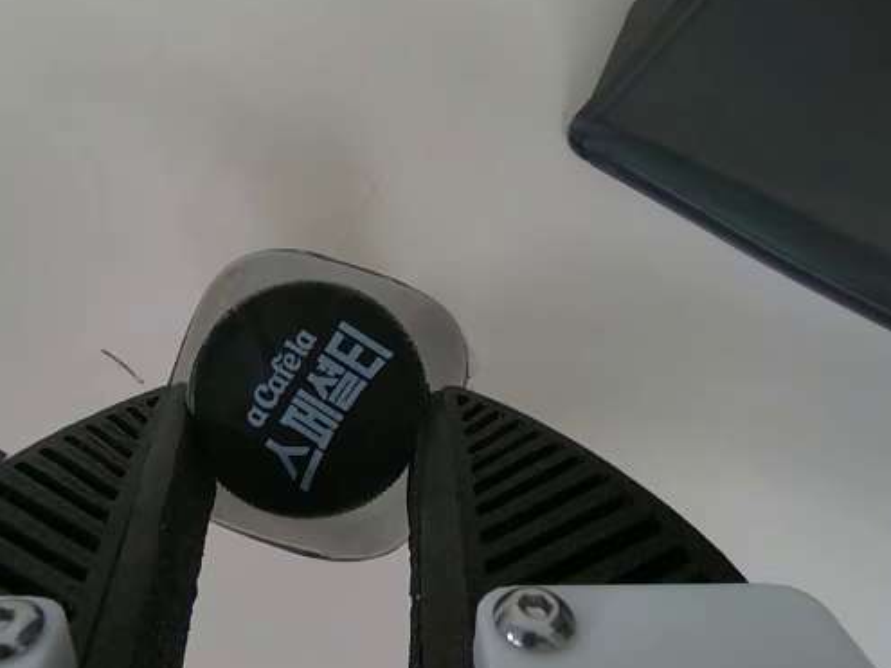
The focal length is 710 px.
1. Jaw opening for the black cap (millimeters)? Use a full sentence.
The width across the black cap works out to 37 mm.
2. What's the depth to the black cap (millimeters)? Use a full sentence.
In this image, the depth of the black cap is roughly 110 mm.
